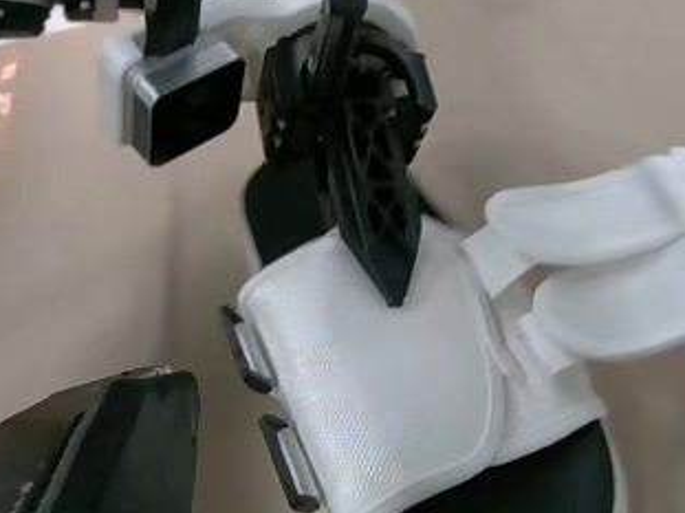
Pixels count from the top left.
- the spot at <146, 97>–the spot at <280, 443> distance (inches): 4.8
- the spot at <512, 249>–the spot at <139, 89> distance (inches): 5.3
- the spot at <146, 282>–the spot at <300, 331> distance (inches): 6.4
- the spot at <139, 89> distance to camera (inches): 11.6
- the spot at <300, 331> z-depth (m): 0.278
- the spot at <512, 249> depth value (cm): 27.8
